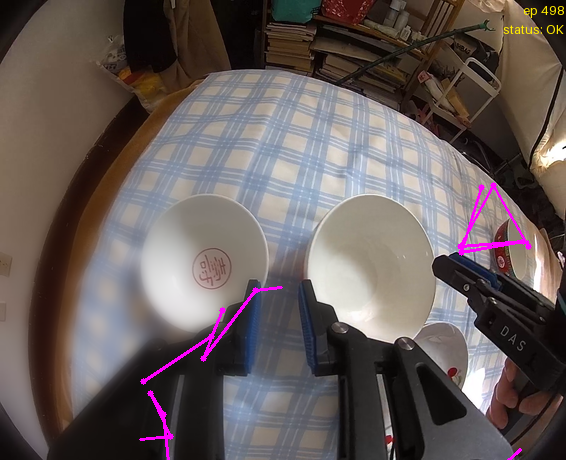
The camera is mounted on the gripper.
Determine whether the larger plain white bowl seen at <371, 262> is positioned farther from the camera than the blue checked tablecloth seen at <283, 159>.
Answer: No
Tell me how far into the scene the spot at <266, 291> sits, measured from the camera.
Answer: Its depth is about 20.0 centimetres.
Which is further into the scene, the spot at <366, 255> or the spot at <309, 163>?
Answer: The spot at <309, 163> is further.
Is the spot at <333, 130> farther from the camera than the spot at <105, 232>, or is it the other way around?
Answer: My answer is the spot at <333, 130>.
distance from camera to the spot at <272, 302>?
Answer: Maybe 19.7 centimetres.
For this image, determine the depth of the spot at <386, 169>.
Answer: Close to 26.2 centimetres.
